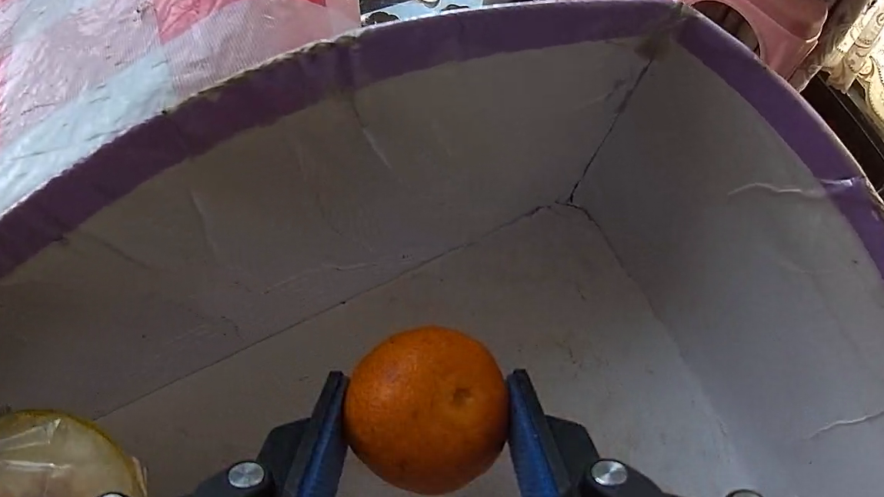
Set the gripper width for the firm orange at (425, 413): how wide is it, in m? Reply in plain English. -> Looks like 0.038 metres.
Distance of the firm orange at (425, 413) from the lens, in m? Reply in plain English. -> I'd estimate 0.098 metres.
